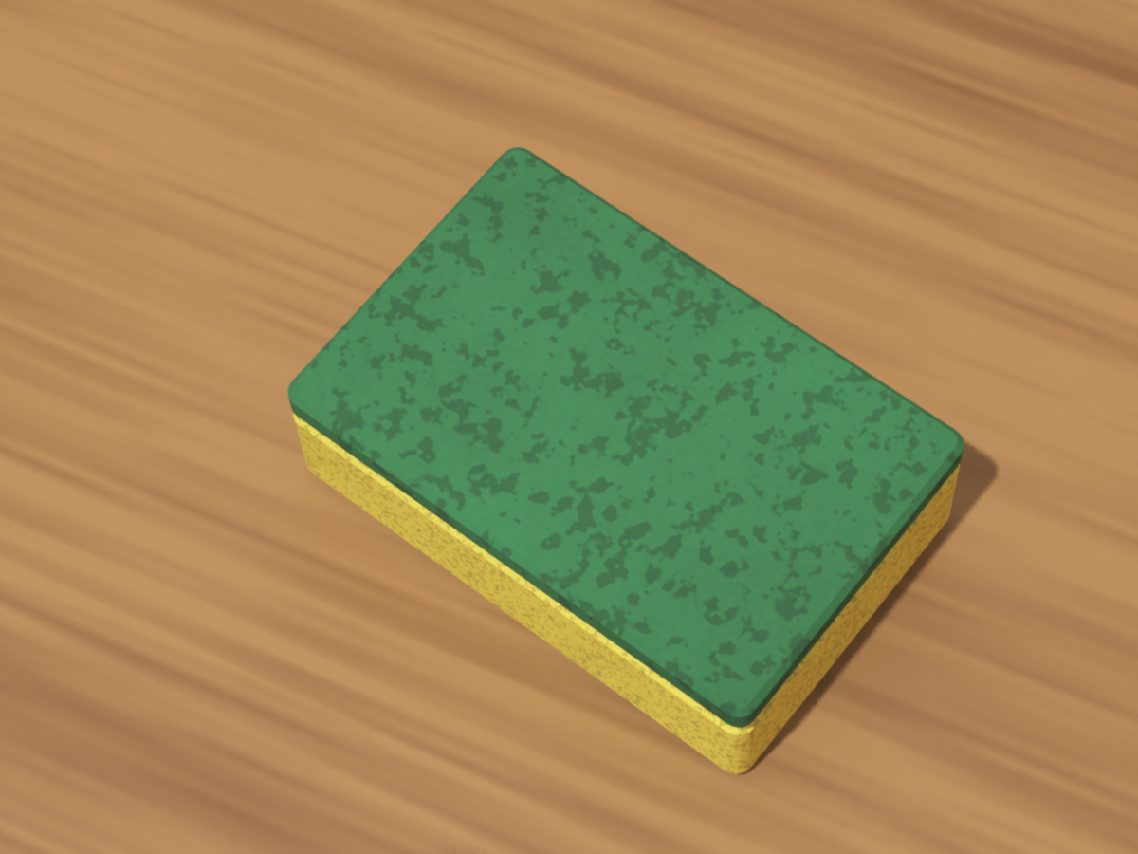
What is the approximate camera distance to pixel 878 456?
1.323 feet

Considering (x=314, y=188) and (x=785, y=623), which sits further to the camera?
(x=314, y=188)

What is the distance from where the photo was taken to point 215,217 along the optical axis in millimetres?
456

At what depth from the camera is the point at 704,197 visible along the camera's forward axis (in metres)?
0.455

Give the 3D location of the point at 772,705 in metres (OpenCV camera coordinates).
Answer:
(0.029, 0.040, 0.395)

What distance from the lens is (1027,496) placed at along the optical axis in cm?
42.8

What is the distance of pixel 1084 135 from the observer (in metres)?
0.458

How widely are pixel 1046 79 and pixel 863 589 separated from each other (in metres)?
0.108

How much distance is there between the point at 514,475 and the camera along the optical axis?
404 millimetres

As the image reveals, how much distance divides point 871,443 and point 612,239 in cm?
5.2

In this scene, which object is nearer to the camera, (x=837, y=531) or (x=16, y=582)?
(x=837, y=531)

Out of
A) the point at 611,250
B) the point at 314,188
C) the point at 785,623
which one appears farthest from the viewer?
the point at 314,188

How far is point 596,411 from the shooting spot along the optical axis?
0.408 m

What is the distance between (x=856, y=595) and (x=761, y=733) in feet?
0.080

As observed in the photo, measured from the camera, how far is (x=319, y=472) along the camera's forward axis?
0.430m

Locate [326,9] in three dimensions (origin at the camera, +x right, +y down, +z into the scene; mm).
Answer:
(-41, -71, 474)

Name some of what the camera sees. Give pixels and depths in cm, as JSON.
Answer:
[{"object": "sponge", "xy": [627, 454], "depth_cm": 40.5}]

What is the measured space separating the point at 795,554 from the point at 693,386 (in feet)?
0.101
